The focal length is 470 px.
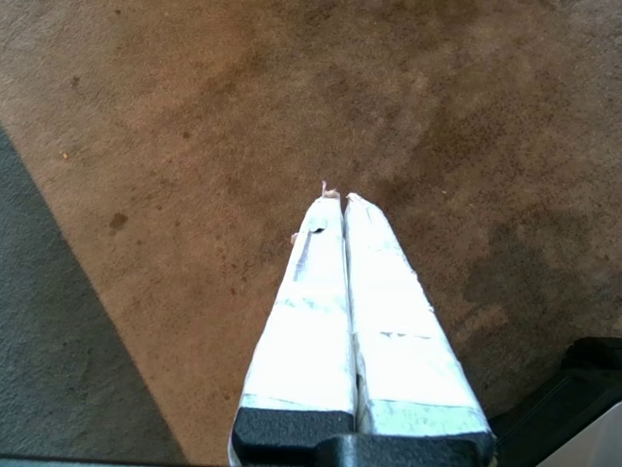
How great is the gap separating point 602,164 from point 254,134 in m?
0.432

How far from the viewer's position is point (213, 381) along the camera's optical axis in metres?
0.575

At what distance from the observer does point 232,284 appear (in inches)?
22.79

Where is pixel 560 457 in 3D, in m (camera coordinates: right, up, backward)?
(0.209, -0.187, -0.396)

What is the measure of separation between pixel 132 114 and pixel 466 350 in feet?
1.662

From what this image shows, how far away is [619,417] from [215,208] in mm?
457

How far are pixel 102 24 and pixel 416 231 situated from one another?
0.475 m

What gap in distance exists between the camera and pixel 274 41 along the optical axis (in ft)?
1.940

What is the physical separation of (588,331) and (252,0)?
0.586m

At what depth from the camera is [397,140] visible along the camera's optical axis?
1.928ft

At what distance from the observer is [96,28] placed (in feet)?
1.935

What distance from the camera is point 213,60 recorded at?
59.0 centimetres

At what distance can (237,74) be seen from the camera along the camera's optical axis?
0.589 metres

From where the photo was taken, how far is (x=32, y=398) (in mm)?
570

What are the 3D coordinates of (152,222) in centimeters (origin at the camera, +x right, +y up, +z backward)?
(-19.7, 1.3, -58.0)

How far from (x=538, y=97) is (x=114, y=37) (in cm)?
53.8

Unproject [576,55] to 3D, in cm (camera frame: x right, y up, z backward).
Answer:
(33.1, 22.1, -59.4)

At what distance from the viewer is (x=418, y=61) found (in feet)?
1.941
